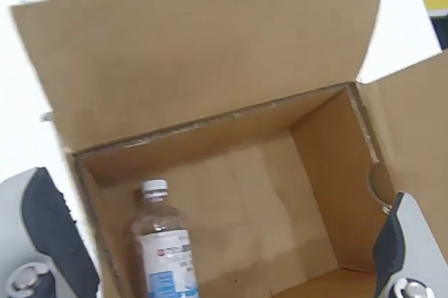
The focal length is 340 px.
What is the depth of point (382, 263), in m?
0.101
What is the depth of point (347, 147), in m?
0.404
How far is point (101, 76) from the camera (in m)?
0.242
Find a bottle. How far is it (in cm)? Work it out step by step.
Location: (160, 232)
Opposite edges: (139, 262), (191, 254)
Size in the image = √((191 - 139)² + (262 - 254)²) = 53 px
True size ≈ 6.0 cm
Depth = focal length × true size / size in the image = 340 × 6.0 / 53 = 38.5 cm
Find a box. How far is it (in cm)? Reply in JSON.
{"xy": [222, 88], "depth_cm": 30.0}
